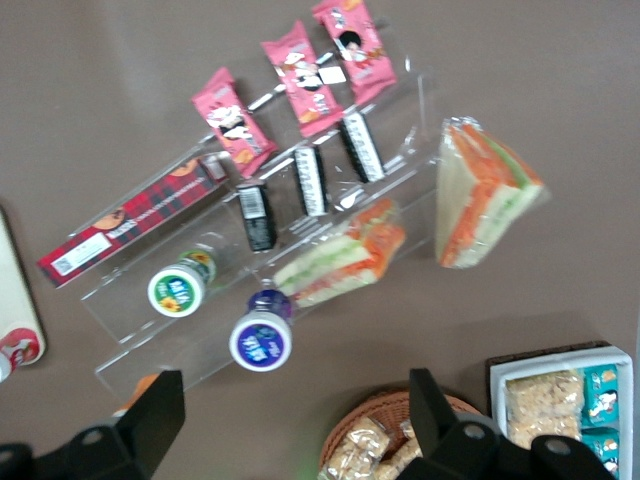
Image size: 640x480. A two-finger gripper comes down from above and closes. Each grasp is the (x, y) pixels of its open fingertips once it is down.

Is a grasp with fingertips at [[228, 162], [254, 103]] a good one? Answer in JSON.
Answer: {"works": false, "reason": "blocked"}

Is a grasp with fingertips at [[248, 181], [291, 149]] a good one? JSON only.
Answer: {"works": false, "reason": "slips"}

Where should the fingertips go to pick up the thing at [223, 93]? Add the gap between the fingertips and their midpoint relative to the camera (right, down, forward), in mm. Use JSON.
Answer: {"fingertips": [[205, 127], [258, 107]], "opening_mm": 74, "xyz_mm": [-119, -158, 493]}

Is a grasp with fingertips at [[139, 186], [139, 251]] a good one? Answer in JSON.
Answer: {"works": true}

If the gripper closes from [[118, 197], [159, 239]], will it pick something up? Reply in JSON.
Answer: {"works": true}

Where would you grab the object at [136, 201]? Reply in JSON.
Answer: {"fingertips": [[119, 199], [151, 242]]}

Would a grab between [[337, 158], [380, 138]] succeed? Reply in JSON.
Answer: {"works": true}

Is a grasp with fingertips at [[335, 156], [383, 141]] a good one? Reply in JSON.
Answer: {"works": true}

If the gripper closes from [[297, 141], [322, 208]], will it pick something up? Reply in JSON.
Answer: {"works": false, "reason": "finger_hits_object"}

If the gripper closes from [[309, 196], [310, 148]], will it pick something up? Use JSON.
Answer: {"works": false, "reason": "too_narrow"}

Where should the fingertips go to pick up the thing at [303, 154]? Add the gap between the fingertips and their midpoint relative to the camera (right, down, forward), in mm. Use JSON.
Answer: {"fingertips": [[276, 184], [344, 166]], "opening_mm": 80, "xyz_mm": [-16, -73, 435]}

